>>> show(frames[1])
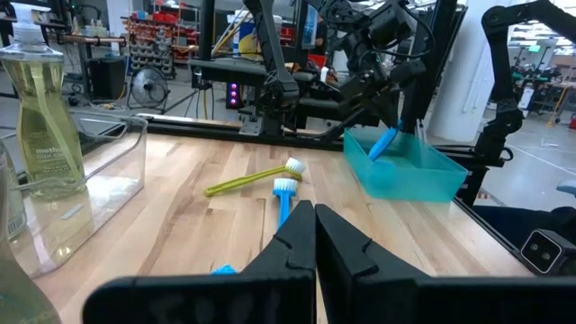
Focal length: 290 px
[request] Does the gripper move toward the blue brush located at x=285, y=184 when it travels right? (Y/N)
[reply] N
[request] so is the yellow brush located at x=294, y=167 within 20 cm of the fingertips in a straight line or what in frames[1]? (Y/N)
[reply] N
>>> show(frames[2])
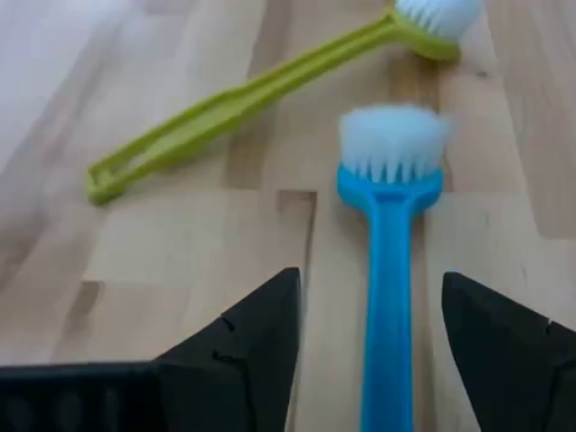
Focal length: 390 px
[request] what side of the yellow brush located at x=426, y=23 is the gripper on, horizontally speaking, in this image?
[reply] Left
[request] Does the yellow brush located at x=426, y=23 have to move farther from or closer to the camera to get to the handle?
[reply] Closer
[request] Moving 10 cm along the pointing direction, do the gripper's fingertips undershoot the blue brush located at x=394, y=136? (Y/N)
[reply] N
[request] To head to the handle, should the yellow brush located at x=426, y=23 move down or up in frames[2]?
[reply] Down
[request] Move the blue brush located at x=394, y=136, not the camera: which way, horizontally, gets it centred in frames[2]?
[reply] Left
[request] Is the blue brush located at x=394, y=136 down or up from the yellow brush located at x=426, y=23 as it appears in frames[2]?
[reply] Down
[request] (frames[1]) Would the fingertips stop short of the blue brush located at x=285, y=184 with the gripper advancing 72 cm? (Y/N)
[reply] N
